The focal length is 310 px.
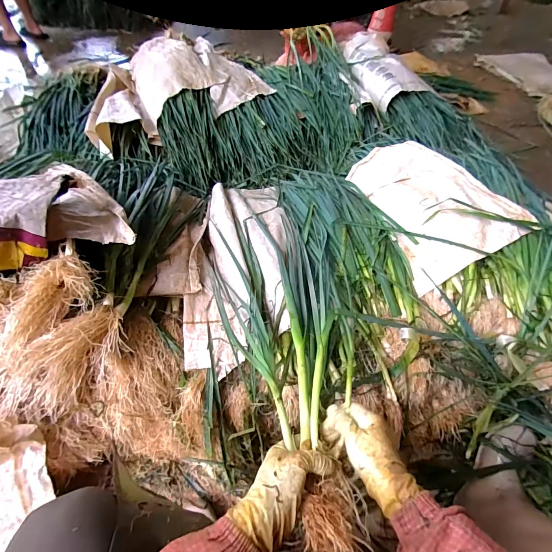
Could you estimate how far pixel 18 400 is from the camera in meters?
0.501

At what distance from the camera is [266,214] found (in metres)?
0.874

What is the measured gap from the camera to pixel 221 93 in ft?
3.759

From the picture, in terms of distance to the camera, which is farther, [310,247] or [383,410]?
[310,247]

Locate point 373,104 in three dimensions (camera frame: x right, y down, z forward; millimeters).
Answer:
(381, -673, 1219)

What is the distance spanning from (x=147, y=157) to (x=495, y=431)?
1249mm

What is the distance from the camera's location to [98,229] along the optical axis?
1.957 ft

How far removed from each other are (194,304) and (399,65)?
1238 millimetres

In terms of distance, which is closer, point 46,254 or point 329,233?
point 46,254

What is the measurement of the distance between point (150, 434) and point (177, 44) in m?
1.399

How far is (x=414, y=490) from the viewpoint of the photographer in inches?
12.94

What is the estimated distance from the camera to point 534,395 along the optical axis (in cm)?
58.5

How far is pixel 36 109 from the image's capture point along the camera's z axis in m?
1.260

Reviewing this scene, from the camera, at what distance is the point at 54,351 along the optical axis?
1.568 ft

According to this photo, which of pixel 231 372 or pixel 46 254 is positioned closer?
pixel 46 254

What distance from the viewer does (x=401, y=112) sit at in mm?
1178

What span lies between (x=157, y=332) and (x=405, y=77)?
1280mm

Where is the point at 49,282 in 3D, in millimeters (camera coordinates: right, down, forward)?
(-346, 11, 476)

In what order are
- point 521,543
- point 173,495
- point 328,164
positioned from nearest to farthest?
point 521,543 < point 173,495 < point 328,164

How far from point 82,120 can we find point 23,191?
0.869 metres

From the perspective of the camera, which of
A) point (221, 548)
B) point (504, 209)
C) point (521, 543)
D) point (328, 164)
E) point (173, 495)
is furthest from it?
point (328, 164)

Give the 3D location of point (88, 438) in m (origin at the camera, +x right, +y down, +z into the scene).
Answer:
(-0.348, 0.302, 0.580)

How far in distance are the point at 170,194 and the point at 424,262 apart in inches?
26.69
